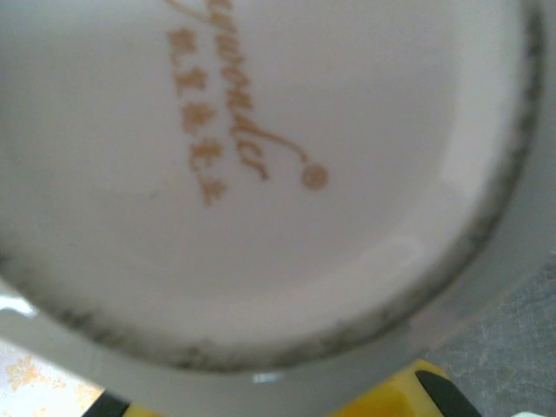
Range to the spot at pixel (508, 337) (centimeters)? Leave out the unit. 43.6
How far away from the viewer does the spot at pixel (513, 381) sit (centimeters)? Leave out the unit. 40.9
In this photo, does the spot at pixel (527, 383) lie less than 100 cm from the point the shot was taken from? Yes.
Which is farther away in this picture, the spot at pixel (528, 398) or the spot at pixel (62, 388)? spot at pixel (62, 388)
